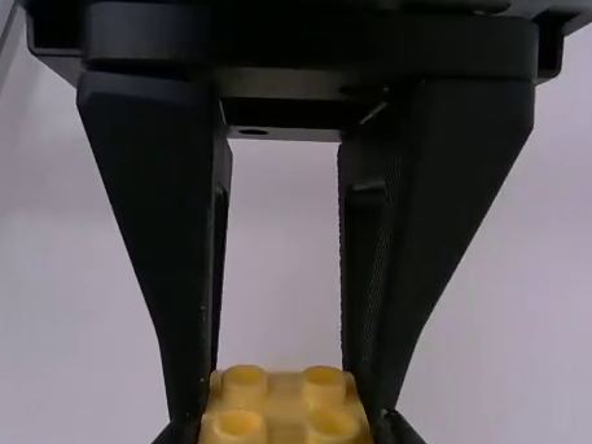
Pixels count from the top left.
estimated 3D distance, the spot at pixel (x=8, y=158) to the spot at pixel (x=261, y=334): 0.270 m
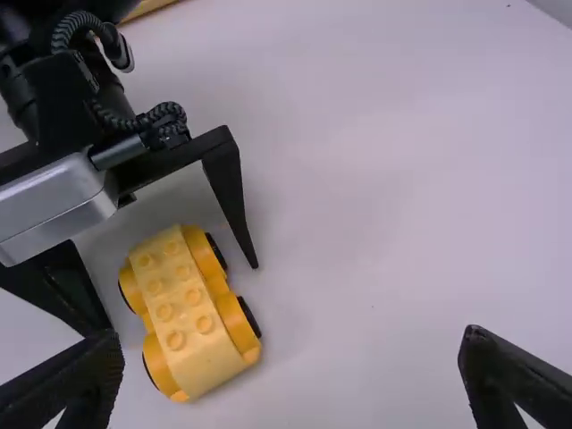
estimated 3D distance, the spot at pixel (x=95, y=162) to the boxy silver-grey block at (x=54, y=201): 0.019 m
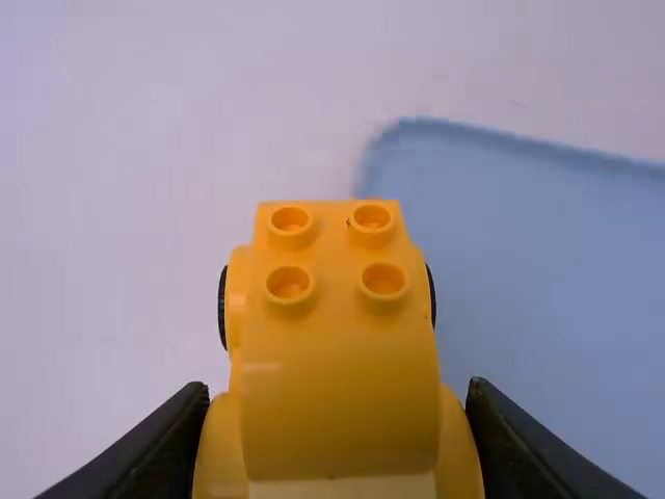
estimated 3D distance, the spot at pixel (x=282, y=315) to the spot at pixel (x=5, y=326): 0.199 m
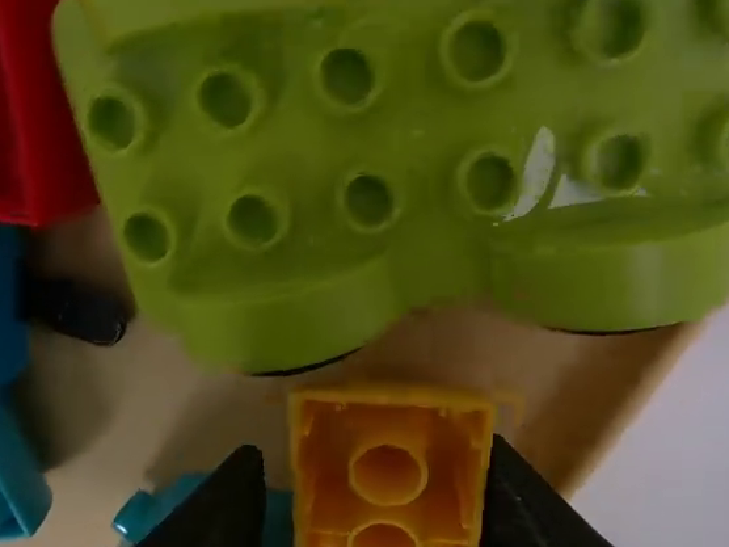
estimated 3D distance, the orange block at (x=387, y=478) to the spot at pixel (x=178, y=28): 0.074 m
